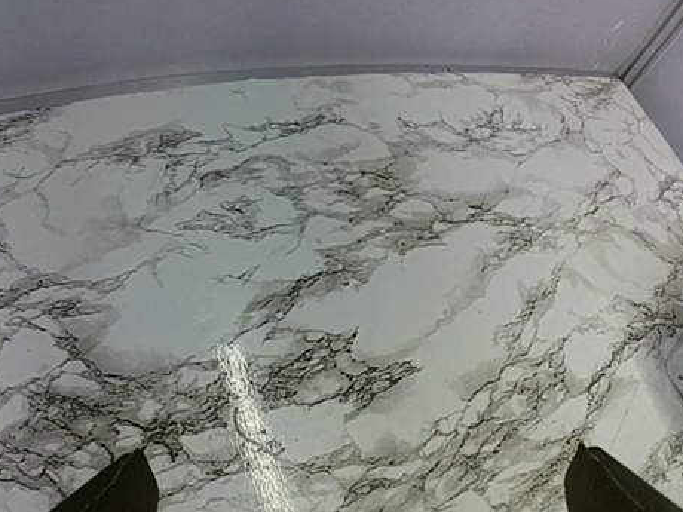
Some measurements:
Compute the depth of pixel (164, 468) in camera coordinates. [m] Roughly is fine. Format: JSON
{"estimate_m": 0.30}
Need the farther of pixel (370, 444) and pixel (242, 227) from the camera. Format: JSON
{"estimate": "pixel (242, 227)"}
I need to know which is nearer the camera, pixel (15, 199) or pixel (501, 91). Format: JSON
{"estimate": "pixel (15, 199)"}
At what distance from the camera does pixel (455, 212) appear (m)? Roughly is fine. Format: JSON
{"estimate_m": 0.46}
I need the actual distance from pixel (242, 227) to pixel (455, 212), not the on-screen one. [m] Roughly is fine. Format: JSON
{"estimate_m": 0.20}
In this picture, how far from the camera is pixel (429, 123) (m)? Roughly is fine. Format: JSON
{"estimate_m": 0.52}
